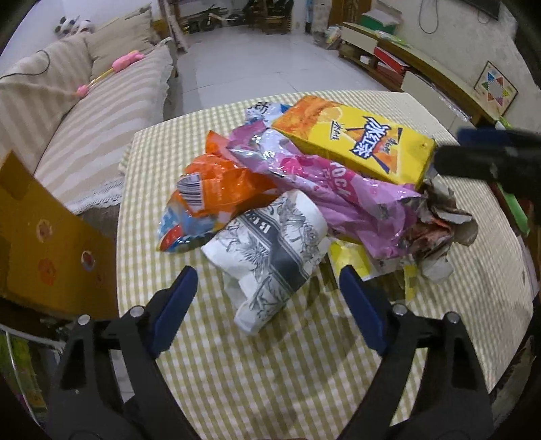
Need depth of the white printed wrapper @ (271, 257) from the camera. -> Approximately 12.1 centimeters.
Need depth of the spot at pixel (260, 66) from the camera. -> Approximately 138.2 centimeters.
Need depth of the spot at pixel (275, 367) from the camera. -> Approximately 12.4 centimeters.
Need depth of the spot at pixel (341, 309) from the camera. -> Approximately 14.4 centimeters.
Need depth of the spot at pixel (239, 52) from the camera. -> Approximately 162.9 centimeters.
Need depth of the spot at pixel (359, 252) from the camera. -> Approximately 13.5 centimeters.
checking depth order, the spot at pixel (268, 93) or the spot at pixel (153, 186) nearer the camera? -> The spot at pixel (153, 186).
